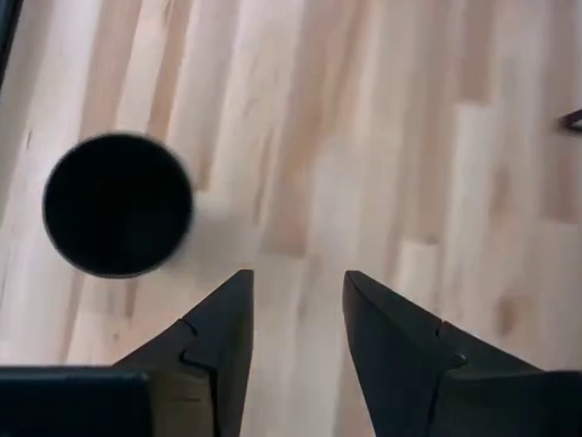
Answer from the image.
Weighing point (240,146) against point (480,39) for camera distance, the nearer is point (240,146).
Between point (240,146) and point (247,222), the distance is 6.9 cm.
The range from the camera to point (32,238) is 30.5 cm.
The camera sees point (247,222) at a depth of 34.0 cm.
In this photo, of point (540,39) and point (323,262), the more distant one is point (540,39).
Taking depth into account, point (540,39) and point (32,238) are 52.6 cm apart.
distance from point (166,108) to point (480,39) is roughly 32.2 cm
